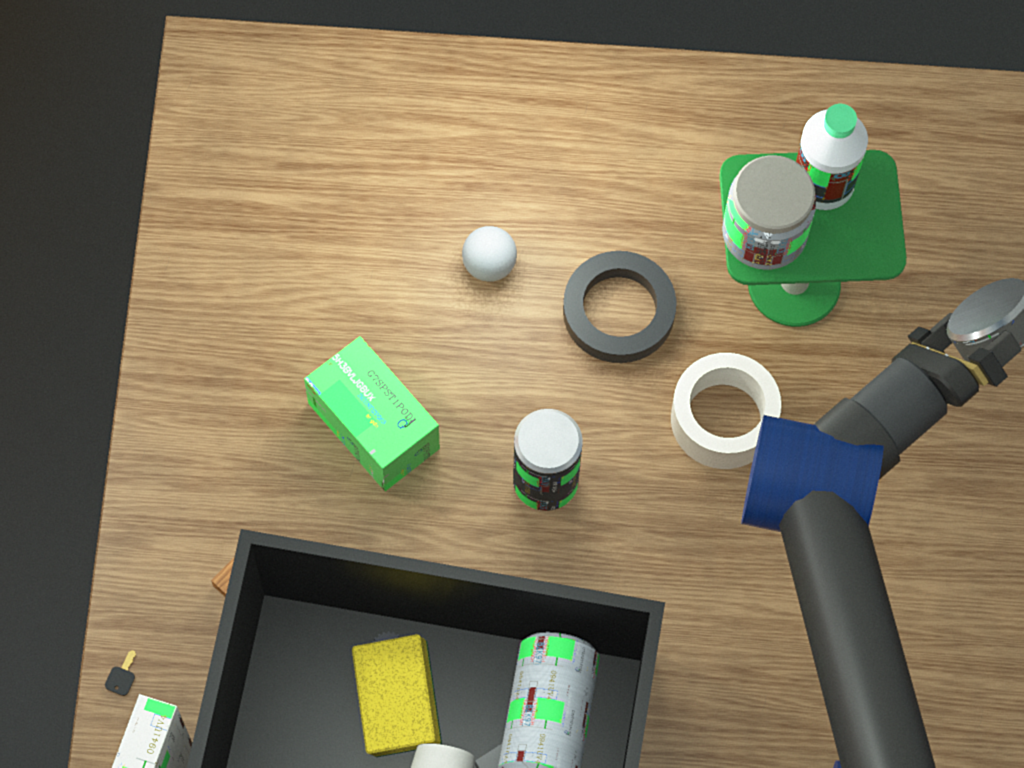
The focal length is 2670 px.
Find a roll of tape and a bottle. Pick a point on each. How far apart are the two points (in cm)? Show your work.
Roll of tape: at (722, 374), depth: about 269.9 cm
Bottle: at (833, 154), depth: about 251.3 cm
Offset across the image: about 22.5 cm
Depth offset = 269.9 - 251.3 = 18.6 cm
Total distance = sqrt(offset across the image^2 + depth offset^2) = sqrt(22.5^2 + 18.6^2) = 29.2 cm
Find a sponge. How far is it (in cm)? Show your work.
Pixel: (396, 695)
Edges: (388, 640), (404, 751)
Apparent size = sqrt((404 - 388)^2 + (751 - 640)^2) = 112 px
Actual size: about 10.7 cm
Distance = focal length * actual size / apparent size = 2670 * 10.7 / 112 = 255.1 cm
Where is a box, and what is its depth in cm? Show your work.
Pixel: (372, 413)
Edges: (327, 361), (417, 465)
Apparent size = sqrt((417 - 327)^2 + (465 - 361)^2) = 138 px
Actual size: about 13.7 cm
Distance = focal length * actual size / apparent size = 2670 * 13.7 / 138 = 265.1 cm
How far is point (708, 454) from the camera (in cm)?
266.2
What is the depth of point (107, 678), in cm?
260.4
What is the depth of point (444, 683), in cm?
260.5
